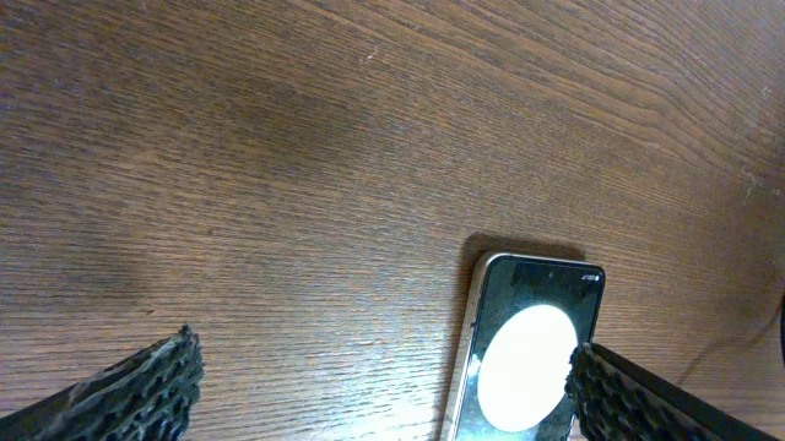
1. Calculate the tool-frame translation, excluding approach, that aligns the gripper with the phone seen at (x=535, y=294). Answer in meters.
right: 0.060 m, down: 0.028 m
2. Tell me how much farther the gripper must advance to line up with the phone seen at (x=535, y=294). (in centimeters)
6.4 cm
